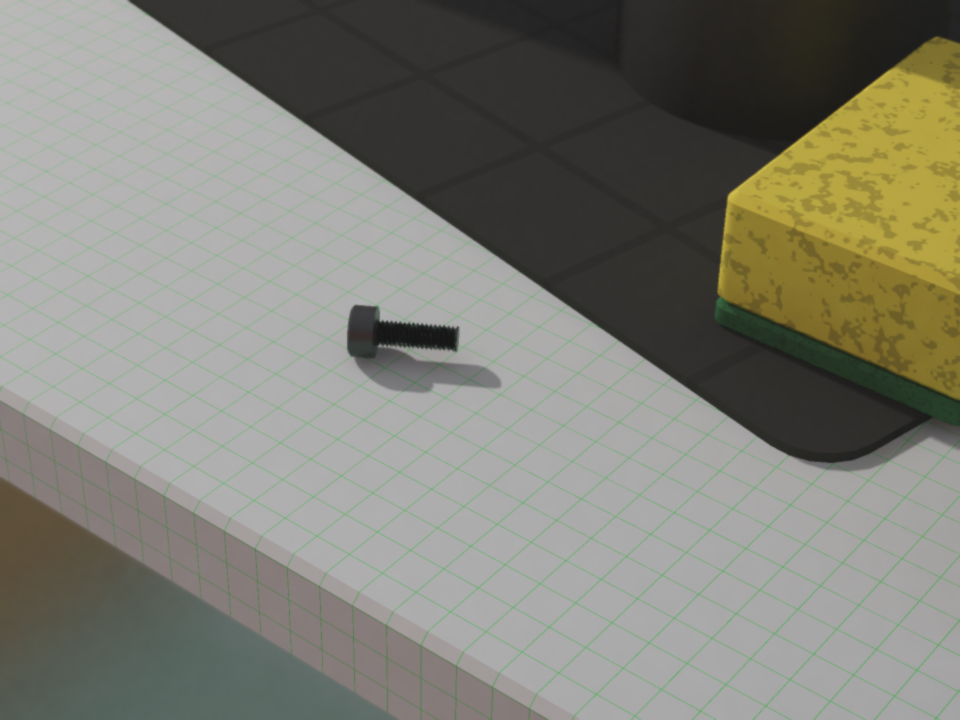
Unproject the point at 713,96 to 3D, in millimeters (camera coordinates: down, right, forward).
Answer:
(-67, 59, 510)

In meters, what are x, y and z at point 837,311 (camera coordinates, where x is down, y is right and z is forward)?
(-0.010, 0.075, 0.423)

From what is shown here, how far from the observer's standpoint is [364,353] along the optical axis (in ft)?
1.42

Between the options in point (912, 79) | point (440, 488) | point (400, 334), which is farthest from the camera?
point (912, 79)

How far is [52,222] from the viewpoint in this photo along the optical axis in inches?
18.87

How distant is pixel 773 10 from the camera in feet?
1.61

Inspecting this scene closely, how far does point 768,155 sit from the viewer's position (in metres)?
0.51

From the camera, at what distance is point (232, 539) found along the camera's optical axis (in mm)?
395

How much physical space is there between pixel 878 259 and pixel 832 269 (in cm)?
1.2

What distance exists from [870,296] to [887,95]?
6.7 cm

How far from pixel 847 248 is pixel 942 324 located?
0.97 inches

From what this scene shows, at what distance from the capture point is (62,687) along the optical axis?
122.9cm

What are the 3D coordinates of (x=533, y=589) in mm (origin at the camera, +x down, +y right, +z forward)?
(43, 10, 381)

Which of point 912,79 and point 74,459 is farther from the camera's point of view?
point 912,79

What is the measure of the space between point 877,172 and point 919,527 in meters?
0.08

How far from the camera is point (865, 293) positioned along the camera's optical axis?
41.6cm

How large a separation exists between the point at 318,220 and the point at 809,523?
14.9cm

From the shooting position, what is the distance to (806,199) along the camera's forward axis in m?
0.42

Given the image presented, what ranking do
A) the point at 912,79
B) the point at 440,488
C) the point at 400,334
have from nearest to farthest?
the point at 440,488 < the point at 400,334 < the point at 912,79

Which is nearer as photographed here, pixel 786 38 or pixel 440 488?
pixel 440 488

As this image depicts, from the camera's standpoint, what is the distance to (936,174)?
1.423 ft

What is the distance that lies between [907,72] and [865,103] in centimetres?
1.9
